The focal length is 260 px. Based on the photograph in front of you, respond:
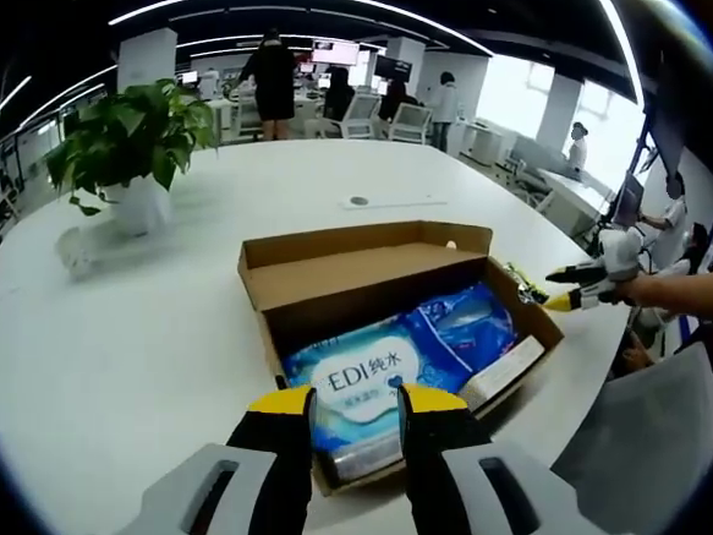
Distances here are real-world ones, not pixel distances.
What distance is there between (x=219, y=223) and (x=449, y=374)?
0.458m

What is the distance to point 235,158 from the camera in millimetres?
729

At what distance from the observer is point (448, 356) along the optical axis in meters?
0.247

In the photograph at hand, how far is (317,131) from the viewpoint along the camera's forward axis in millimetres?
2650

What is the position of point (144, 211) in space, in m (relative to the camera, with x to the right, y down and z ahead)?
(-0.405, -0.110, 0.363)

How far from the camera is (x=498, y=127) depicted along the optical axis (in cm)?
419.3

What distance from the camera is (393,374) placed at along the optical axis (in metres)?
0.237

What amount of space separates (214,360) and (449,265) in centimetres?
29.1

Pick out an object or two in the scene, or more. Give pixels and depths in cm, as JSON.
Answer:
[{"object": "wipes", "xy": [368, 376], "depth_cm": 23.3}, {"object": "open box", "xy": [325, 310], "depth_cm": 23.5}]

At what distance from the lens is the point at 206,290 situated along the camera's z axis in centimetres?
31.9

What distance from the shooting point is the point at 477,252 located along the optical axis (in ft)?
1.099

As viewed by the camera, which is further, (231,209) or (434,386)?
(231,209)

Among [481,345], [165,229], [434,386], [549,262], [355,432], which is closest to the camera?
[355,432]

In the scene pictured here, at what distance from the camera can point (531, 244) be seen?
1.845ft

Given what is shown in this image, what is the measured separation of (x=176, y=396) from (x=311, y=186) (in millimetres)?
526

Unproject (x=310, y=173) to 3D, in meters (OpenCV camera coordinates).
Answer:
(-0.128, -0.260, 0.673)

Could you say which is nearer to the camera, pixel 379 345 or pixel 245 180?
pixel 379 345

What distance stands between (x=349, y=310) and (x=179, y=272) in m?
0.286
